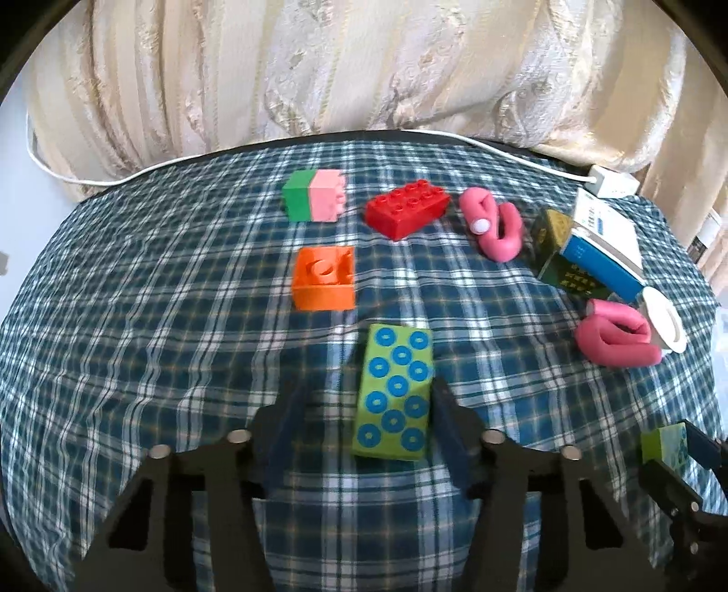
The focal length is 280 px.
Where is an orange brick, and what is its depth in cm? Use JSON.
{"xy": [322, 284], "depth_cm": 13.7}
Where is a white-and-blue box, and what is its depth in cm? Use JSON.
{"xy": [597, 233], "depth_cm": 13.1}
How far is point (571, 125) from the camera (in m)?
0.289
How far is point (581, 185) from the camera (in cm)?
29.8
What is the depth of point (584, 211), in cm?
14.7
